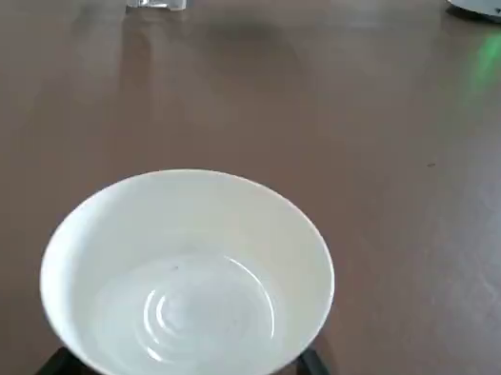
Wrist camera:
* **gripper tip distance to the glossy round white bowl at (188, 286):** 4.3 cm
